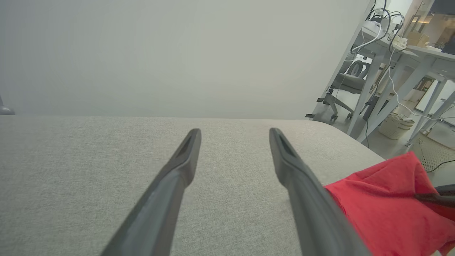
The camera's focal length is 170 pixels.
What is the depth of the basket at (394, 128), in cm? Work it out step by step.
Physical size ≈ 23.6 cm
Opposite edges: (389, 138), (401, 117)
Apparent size = √((401 − 389)² + (138 − 117)²) = 24 px
Distance from the camera = focal length × physical size ÷ apparent size = 170 × 23.6 ÷ 24 = 167.2 cm
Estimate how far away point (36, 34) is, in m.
0.413
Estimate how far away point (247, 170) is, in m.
0.297
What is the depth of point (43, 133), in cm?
26.7
